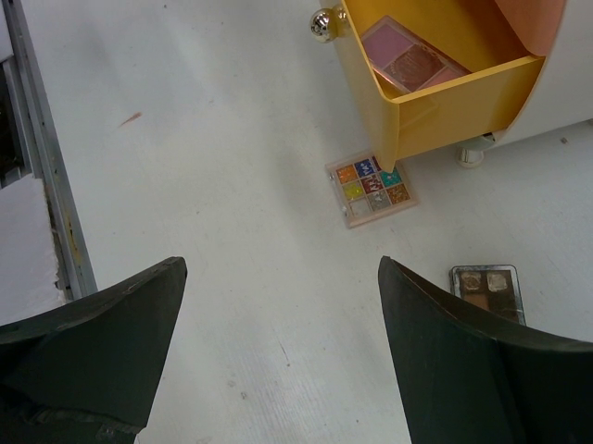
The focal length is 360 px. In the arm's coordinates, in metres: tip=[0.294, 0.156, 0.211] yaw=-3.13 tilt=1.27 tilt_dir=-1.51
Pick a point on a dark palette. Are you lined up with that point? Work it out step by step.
Dark palette: at (488, 288)
Going straight down, the gripper lands at: (328, 324)
Gap right in the image ≈ 0.137 m
Gap up in the image ≈ 0.025 m
Image right, in the arm's axes = (cos(yaw), sin(yaw)) = (cos(-3.13), sin(-3.13)) = (-1.000, -0.012)
Image up, in the arm's axes = (-sin(yaw), cos(yaw)) = (0.012, -1.000)
Move = gap right × image right + gap up × image up = 0.137 × (-1.000, -0.012) + 0.025 × (0.012, -1.000) = (-0.137, -0.027) m
Target = tip + move = (0.294, 0.156) + (-0.137, -0.027) = (0.157, 0.129) m
Length of the move = √((-0.137)² + (-0.027)²) = 0.140 m
Lined up (within 0.02 m)? 0.140 ≥ 0.02, so no
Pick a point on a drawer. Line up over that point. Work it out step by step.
Drawer: at (435, 111)
Going straight down, the gripper lands at: (328, 324)
Gap right in the image ≈ 0.080 m
Gap up in the image ≈ 0.097 m
Image right, in the arm's axes = (cos(yaw), sin(yaw)) = (cos(-3.13), sin(-3.13)) = (-1.000, -0.012)
Image up, in the arm's axes = (-sin(yaw), cos(yaw)) = (0.012, -1.000)
Move = gap right × image right + gap up × image up = 0.080 × (-1.000, -0.012) + 0.097 × (0.012, -1.000) = (-0.079, -0.098) m
Target = tip + move = (0.294, 0.156) + (-0.079, -0.098) = (0.215, 0.058) m
Length of the move = √((-0.079)² + (-0.098)²) = 0.126 m
Lined up before the move (within 0.02 m)? 0.126 ≥ 0.02, so no
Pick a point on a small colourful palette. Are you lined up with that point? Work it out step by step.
Small colourful palette: at (370, 190)
Going straight down, the gripper lands at: (328, 324)
Gap right in the image ≈ 0.045 m
Gap up in the image ≈ 0.125 m
Image right, in the arm's axes = (cos(yaw), sin(yaw)) = (cos(-3.13), sin(-3.13)) = (-1.000, -0.012)
Image up, in the arm's axes = (-sin(yaw), cos(yaw)) = (0.012, -1.000)
Move = gap right × image right + gap up × image up = 0.045 × (-1.000, -0.012) + 0.125 × (0.012, -1.000) = (-0.043, -0.126) m
Target = tip + move = (0.294, 0.156) + (-0.043, -0.126) = (0.251, 0.030) m
Length of the move = √((-0.043)² + (-0.126)²) = 0.133 m
Lined up (within 0.02 m)? 0.133 ≥ 0.02, so no
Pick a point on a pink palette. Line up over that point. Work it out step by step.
Pink palette: at (412, 57)
Going straight down, the gripper lands at: (328, 324)
Gap right in the image ≈ 0.081 m
Gap up in the image ≈ 0.181 m
Image right, in the arm's axes = (cos(yaw), sin(yaw)) = (cos(-3.13), sin(-3.13)) = (-1.000, -0.012)
Image up, in the arm's axes = (-sin(yaw), cos(yaw)) = (0.012, -1.000)
Move = gap right × image right + gap up × image up = 0.081 × (-1.000, -0.012) + 0.181 × (0.012, -1.000) = (-0.079, -0.182) m
Target = tip + move = (0.294, 0.156) + (-0.079, -0.182) = (0.215, -0.026) m
Length of the move = √((-0.079)² + (-0.182)²) = 0.198 m
Lined up before the move (within 0.02 m)? 0.198 ≥ 0.02, so no
